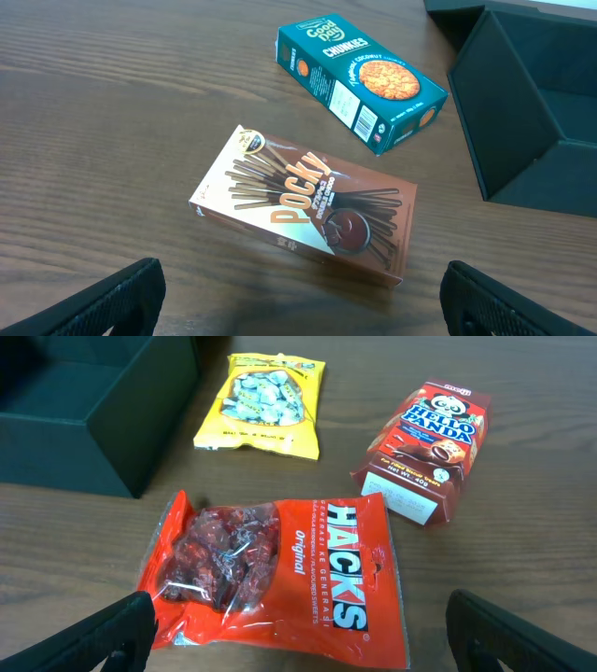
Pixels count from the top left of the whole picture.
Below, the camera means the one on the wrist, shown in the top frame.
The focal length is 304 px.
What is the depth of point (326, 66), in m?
0.276
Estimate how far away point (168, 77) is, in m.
0.306
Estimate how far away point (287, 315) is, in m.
0.186
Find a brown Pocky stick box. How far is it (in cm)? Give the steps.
Position in the image: (308, 215)
Opposite edges: (211, 166), (409, 237)
Size in pixels = √((409 - 211)² + (237 - 166)²) = 210 px
Physical size ≈ 14.5 cm
Distance from the camera = focal length × physical size / size in pixels = 304 × 14.5 / 210 = 21.0 cm
